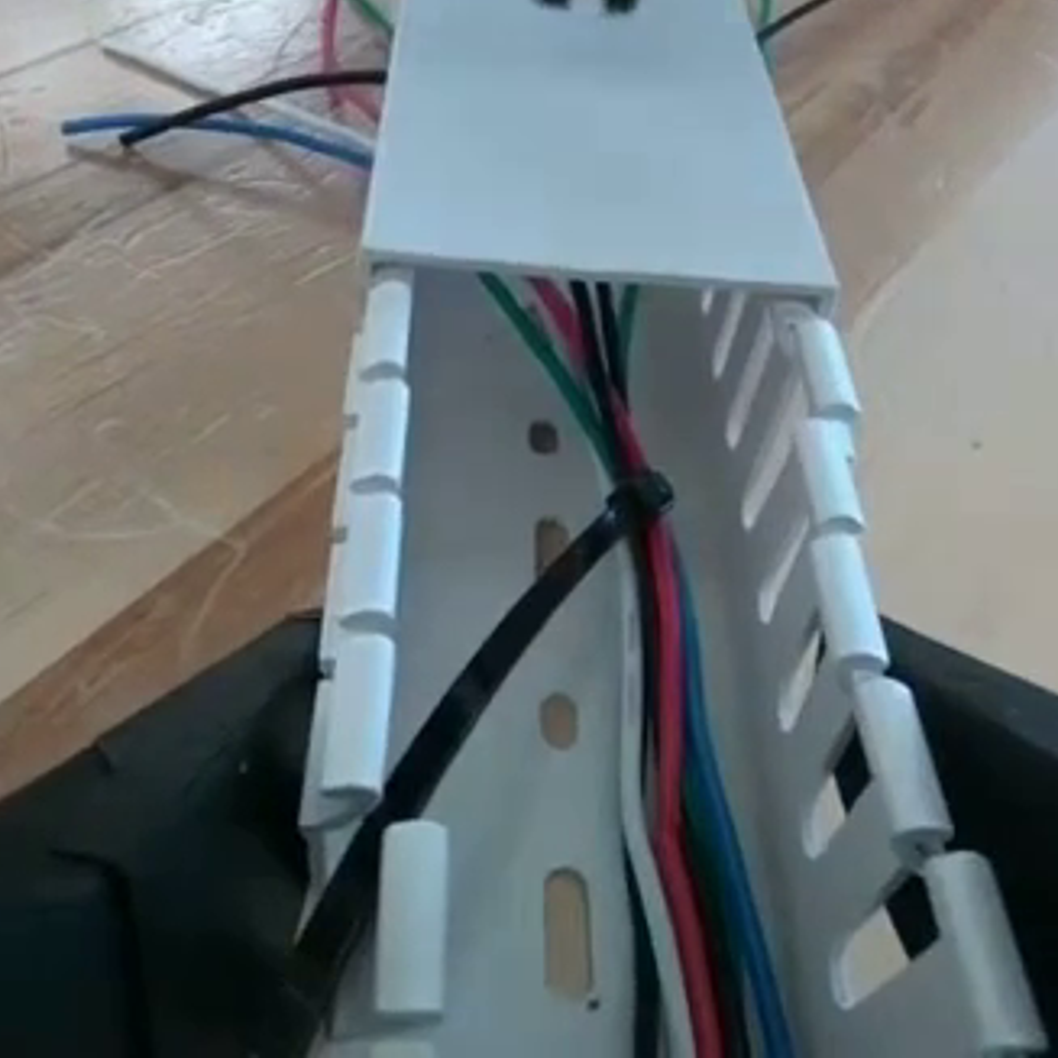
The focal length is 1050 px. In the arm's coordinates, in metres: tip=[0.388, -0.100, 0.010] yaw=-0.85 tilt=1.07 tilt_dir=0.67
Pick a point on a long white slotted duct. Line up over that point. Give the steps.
Long white slotted duct: pixel (571, 862)
Where the gripper would land: (574, 739)
Offset right in the picture ~ 0.000 m
Offset up in the picture ~ -0.014 m
Picture right, in the arm's axes = (cos(yaw), sin(yaw)) = (cos(-0.85), sin(-0.85)) = (0.660, -0.751)
Picture up, in the arm's axes = (-sin(yaw), cos(yaw)) = (0.751, 0.660)
Move = offset right * picture right + offset up * picture up = 0.000 * (0.660, -0.751) + (-0.014) * (0.751, 0.660) = (-0.011, -0.009) m
Goal = tip + move = (0.388, -0.100) + (-0.011, -0.009) = (0.377, -0.109) m
Distance to move = sqrt((-0.011)**2 + (-0.009)**2) = 0.014 m
Lined up before moving (within 0.02 m)? 0.014 < 0.02, so yes
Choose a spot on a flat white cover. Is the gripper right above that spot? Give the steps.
Flat white cover: pixel (571, 134)
Where the gripper would land: (574, 739)
Offset right in the picture ~ -0.003 m
Offset up in the picture ~ 0.052 m
Picture right, in the arm's axes = (cos(yaw), sin(yaw)) = (cos(-0.85), sin(-0.85)) = (0.660, -0.751)
Picture up, in the arm's axes = (-sin(yaw), cos(yaw)) = (0.751, 0.660)
Move = offset right * picture right + offset up * picture up = -0.003 * (0.660, -0.751) + 0.052 * (0.751, 0.660) = (0.037, 0.037) m
Goal = tip + move = (0.388, -0.100) + (0.037, 0.037) = (0.425, -0.063) m
Distance to move = sqrt(0.037**2 + 0.037**2) = 0.052 m
Lined up (within 0.02 m)? 0.052 >= 0.02, so no
